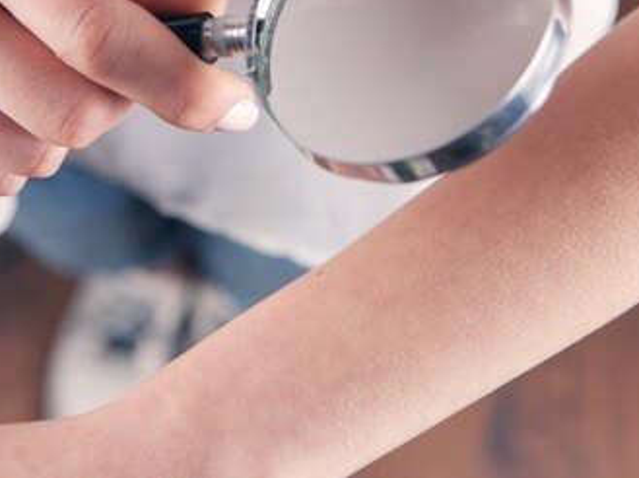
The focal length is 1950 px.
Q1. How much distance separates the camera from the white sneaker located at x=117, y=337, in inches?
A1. Around 48.9 inches

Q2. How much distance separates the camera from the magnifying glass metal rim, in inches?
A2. Around 19.6 inches

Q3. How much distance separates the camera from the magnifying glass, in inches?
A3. Around 21.1 inches

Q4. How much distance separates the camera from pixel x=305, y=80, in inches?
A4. Around 20.9 inches

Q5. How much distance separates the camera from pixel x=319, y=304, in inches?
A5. Around 23.7 inches

